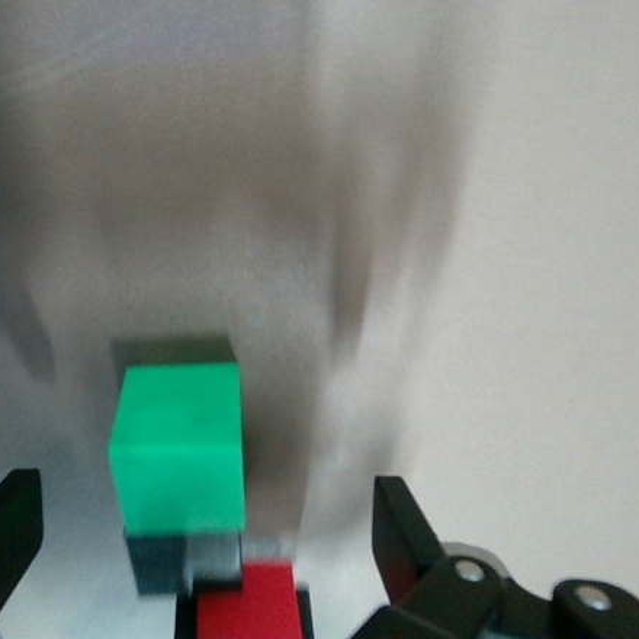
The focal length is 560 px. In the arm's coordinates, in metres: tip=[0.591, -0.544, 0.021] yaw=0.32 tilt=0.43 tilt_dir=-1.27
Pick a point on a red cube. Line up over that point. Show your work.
Red cube: pixel (247, 603)
Going straight down, the gripper lands at: (208, 509)
Error right in the picture ≈ 0.011 m
Error up in the picture ≈ -0.035 m
Picture right, in the arm's axes = (cos(yaw), sin(yaw)) = (cos(0.32), sin(0.32)) = (0.949, 0.315)
Picture up, in the arm's axes = (-sin(yaw), cos(yaw)) = (-0.315, 0.949)
Move = error right × picture right + error up × picture up = 0.011 × (0.949, 0.315) + (-0.035) × (-0.315, 0.949) = (0.021, -0.030) m
Goal = tip + move = (0.591, -0.544) + (0.021, -0.030) = (0.612, -0.574) m
Length of the move = √(0.021² + (-0.030)²) = 0.037 m
Already lined up (within 0.02 m)? 0.037 ≥ 0.02, so no
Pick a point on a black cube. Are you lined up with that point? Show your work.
Black cube: pixel (157, 559)
Going straight down, the gripper lands at: (208, 509)
Error right in the picture ≈ -0.015 m
Error up in the picture ≈ -0.015 m
Picture right, in the arm's axes = (cos(yaw), sin(yaw)) = (cos(0.32), sin(0.32)) = (0.949, 0.315)
Picture up, in the arm's axes = (-sin(yaw), cos(yaw)) = (-0.315, 0.949)
Move = error right × picture right + error up × picture up = -0.015 × (0.949, 0.315) + (-0.015) × (-0.315, 0.949) = (-0.010, -0.019) m
Goal = tip + move = (0.591, -0.544) + (-0.010, -0.019) = (0.581, -0.563) m
Length of the move = √((-0.010)² + (-0.019)²) = 0.021 m
Lined up (within 0.02 m)? 0.021 ≥ 0.02, so no
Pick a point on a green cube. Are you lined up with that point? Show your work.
Green cube: pixel (179, 443)
Going straight down, the gripper lands at: (208, 509)
Error right in the picture ≈ -0.006 m
Error up in the picture ≈ 0.030 m
Picture right, in the arm's axes = (cos(yaw), sin(yaw)) = (cos(0.32), sin(0.32)) = (0.949, 0.315)
Picture up, in the arm's axes = (-sin(yaw), cos(yaw)) = (-0.315, 0.949)
Move = error right × picture right + error up × picture up = -0.006 × (0.949, 0.315) + 0.030 × (-0.315, 0.949) = (-0.015, 0.027) m
Goal = tip + move = (0.591, -0.544) + (-0.015, 0.027) = (0.576, -0.517) m
Length of the move = √((-0.015)² + 0.027²) = 0.031 m
Lined up (within 0.02 m)? 0.031 ≥ 0.02, so no
